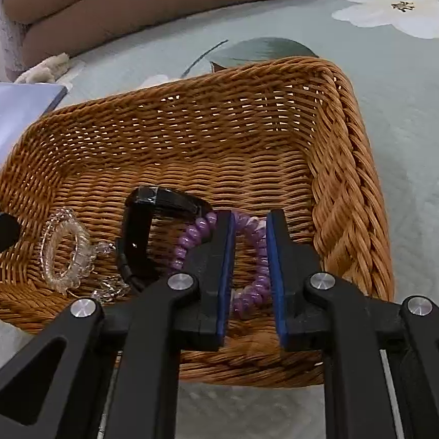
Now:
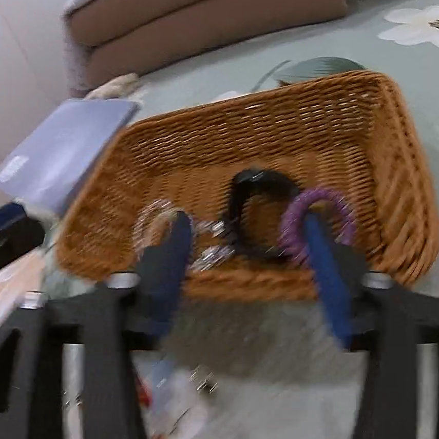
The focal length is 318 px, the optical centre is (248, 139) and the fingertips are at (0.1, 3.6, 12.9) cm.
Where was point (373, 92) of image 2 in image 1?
[314, 85]
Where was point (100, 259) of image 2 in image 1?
[2, 280]
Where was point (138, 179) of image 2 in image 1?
[48, 181]
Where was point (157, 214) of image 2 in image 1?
[59, 227]
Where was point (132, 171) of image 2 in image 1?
[40, 171]
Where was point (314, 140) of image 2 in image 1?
[241, 142]
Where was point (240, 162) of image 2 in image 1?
[155, 164]
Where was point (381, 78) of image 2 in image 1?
[325, 68]
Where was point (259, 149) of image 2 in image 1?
[176, 150]
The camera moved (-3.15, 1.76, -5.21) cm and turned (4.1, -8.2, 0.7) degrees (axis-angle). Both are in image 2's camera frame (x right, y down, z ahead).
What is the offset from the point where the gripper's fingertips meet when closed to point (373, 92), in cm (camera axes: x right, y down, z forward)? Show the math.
In image 1: (314, 85)
Lens distortion: too large to triangulate
Depth by eye ≈ 25.2 cm
Right of the camera ≈ 10.5 cm
Down from the camera ≈ -3.9 cm
Offset = (right, down, depth) − fingertips = (10.5, -3.9, 25.2) − (0.1, 3.6, 12.9) = (10.4, -7.5, 12.3) cm
Between the fingers? no
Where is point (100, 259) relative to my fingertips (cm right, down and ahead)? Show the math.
In image 1: (2, 280)
Lens distortion: too large to triangulate
Depth by eye ≈ 25.3 cm
Right of the camera ≈ -13.5 cm
Down from the camera ≈ 11.0 cm
Offset = (right, down, depth) − fingertips = (-13.5, 11.0, 25.3) − (0.1, 3.6, 12.9) = (-13.6, 7.4, 12.4) cm
Between the fingers? no
